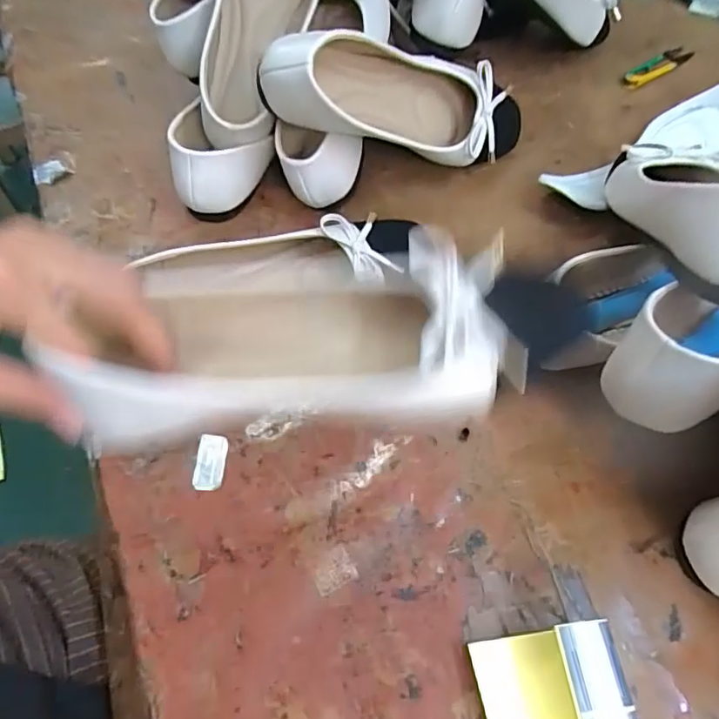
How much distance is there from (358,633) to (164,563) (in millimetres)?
131

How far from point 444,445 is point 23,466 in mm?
1023

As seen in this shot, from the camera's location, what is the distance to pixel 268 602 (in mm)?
338

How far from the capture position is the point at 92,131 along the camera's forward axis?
566mm

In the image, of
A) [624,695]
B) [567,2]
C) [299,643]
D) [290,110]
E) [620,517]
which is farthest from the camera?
[567,2]

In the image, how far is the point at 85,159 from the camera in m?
0.53

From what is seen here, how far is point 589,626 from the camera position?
0.969 ft

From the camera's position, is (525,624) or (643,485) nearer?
(525,624)

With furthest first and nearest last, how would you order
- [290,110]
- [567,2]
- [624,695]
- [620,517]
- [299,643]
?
1. [567,2]
2. [290,110]
3. [620,517]
4. [299,643]
5. [624,695]

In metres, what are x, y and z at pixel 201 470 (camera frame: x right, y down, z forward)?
(-0.110, 0.077, 0.381)

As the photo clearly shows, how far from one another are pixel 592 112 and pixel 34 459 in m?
1.13

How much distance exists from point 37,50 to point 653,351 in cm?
70.0

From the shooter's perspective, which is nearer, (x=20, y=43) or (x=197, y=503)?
(x=197, y=503)

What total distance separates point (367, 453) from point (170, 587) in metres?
0.15

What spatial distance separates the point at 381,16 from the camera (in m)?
0.52

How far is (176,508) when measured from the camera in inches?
14.49

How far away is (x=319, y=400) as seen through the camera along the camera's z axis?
23.3cm

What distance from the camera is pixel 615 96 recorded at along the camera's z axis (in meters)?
0.56

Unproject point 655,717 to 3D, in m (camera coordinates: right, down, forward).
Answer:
(0.167, 0.202, 0.309)

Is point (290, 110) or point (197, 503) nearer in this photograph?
point (197, 503)

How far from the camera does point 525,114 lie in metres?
0.54

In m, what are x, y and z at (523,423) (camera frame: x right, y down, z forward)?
(0.120, 0.047, 0.399)

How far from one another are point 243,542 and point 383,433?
0.12 metres
